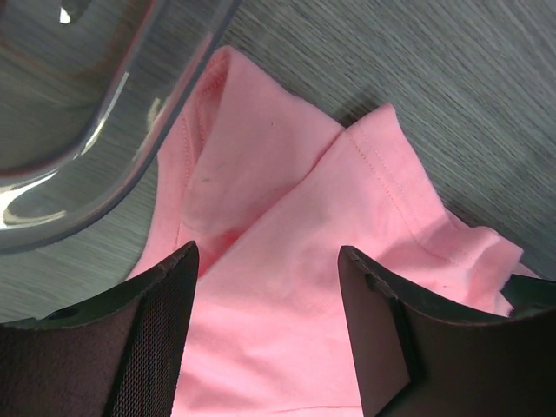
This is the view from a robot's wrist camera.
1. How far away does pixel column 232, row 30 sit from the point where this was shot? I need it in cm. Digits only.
14.4
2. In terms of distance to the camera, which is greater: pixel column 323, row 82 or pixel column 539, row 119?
pixel column 539, row 119
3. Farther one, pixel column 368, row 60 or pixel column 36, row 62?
pixel column 368, row 60
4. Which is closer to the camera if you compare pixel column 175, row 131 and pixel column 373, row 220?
pixel column 175, row 131
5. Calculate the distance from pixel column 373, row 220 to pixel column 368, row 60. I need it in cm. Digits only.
7.8
